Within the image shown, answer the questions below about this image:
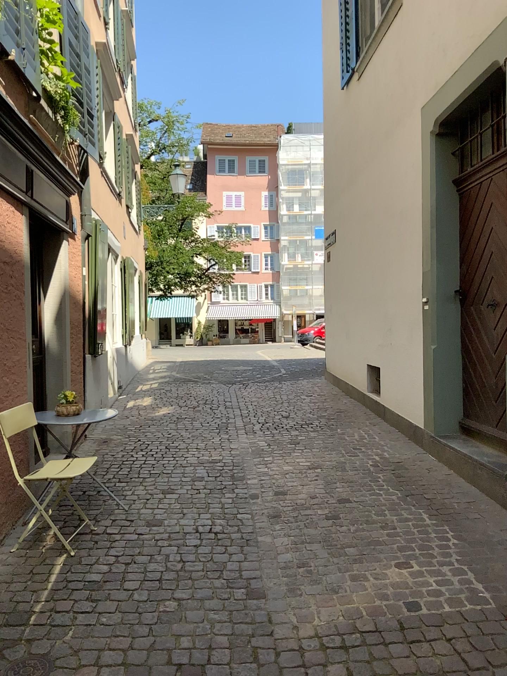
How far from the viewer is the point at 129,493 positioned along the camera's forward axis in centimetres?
413

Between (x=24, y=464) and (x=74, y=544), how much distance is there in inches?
23.9

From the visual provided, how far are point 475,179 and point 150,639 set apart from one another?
417cm

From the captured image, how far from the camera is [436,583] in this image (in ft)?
9.22

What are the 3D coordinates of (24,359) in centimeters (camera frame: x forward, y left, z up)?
(382, 156, -16)

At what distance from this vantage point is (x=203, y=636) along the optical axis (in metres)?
2.44

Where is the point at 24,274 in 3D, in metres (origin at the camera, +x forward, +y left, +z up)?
(3.83, 1.57, 0.42)

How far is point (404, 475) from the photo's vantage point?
446cm

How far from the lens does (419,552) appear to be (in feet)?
10.4

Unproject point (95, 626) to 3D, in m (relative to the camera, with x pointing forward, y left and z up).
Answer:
(2.50, 0.71, -1.29)

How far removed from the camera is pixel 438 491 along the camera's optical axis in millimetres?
4094

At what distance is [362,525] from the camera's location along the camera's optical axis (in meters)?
3.55

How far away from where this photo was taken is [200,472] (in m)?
4.69

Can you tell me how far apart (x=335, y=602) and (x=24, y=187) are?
10.5 ft

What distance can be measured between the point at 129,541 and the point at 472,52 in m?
4.10

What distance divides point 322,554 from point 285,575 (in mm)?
313

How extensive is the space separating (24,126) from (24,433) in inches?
79.1

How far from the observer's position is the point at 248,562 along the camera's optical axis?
10.2 feet
